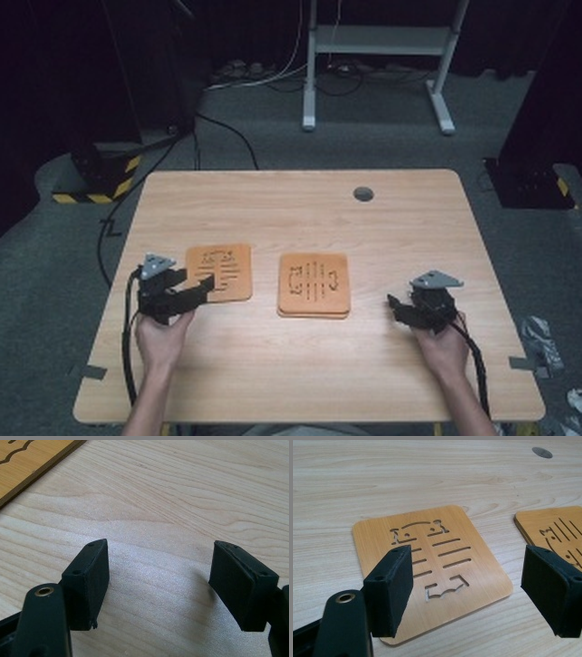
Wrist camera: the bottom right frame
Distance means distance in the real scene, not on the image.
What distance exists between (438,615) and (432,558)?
2.41 inches

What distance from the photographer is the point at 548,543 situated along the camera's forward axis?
24.5 cm

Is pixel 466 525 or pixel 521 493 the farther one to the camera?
pixel 521 493

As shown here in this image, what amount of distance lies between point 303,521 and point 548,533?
297 millimetres

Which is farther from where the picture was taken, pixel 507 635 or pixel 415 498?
pixel 415 498

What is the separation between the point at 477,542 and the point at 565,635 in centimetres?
16.9

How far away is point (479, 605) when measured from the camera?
0.609 ft

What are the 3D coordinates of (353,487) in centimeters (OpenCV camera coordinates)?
(-10.9, -8.0, 26.3)

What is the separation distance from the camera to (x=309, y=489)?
0.819 ft

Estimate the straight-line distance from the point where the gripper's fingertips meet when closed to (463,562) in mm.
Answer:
103

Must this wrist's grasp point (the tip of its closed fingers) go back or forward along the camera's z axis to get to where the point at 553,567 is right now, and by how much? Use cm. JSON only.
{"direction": "back", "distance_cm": 3.7}

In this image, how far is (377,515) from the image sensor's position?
0.789ft

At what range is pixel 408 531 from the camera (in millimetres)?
229

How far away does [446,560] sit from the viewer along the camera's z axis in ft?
0.70

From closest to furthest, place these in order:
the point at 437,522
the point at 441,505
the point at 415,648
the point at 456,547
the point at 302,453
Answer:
the point at 415,648
the point at 456,547
the point at 437,522
the point at 441,505
the point at 302,453

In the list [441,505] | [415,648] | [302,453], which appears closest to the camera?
[415,648]

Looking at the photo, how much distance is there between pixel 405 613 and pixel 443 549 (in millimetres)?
81

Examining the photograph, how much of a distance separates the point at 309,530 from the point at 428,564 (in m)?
0.13

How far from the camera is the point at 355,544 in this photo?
0.686 feet

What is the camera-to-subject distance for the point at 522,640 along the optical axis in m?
0.17

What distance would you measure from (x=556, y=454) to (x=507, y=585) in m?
0.40

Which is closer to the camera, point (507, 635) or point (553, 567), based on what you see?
point (553, 567)

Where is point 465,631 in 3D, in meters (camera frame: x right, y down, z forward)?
(0.025, 0.074, 0.173)

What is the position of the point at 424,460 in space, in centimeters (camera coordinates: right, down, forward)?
(-2.2, -14.8, 33.0)

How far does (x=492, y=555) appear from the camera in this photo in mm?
227

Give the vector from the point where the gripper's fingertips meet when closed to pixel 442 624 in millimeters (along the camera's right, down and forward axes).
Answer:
(-11, 59, 59)

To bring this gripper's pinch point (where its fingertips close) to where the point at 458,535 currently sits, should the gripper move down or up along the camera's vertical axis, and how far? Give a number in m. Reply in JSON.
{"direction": "up", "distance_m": 0.023}
